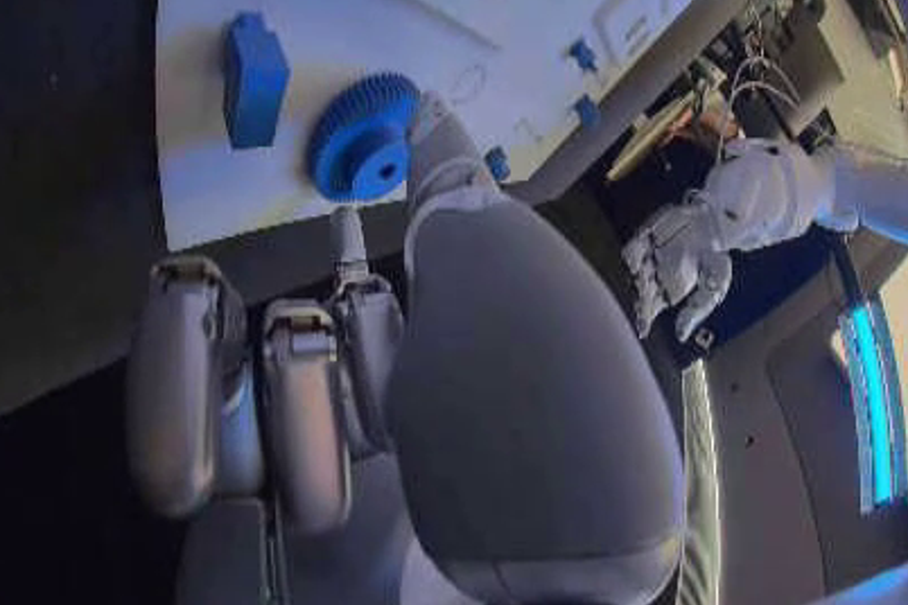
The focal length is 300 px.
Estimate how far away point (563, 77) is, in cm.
21.6
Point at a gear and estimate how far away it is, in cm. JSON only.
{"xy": [364, 134], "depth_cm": 12.1}
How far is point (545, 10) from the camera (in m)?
0.132
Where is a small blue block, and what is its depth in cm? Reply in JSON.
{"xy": [254, 80], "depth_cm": 6.1}
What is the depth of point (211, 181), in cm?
10.1
